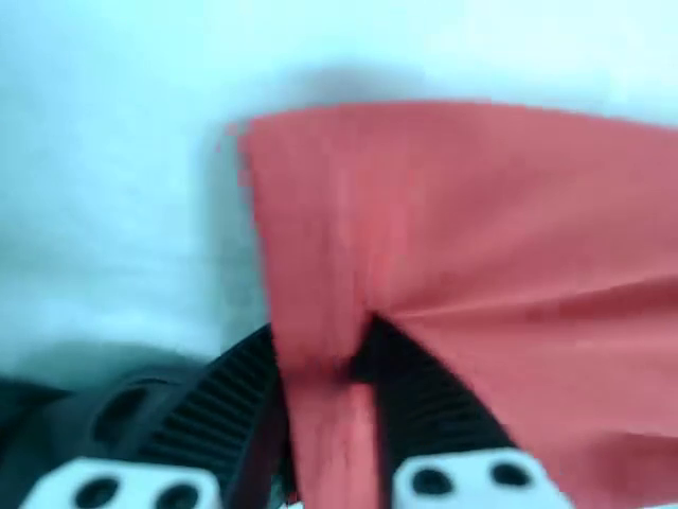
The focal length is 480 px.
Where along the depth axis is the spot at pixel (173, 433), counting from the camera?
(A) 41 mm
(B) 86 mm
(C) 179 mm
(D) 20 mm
(B) 86 mm
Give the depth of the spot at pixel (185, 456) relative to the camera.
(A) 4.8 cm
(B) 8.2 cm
(B) 8.2 cm
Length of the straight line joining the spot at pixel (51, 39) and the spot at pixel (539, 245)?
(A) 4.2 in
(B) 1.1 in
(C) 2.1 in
(A) 4.2 in
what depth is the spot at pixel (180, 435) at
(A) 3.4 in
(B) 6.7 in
(A) 3.4 in
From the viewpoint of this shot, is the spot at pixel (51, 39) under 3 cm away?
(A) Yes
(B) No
(B) No
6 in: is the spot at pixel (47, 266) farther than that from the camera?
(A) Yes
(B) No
(B) No
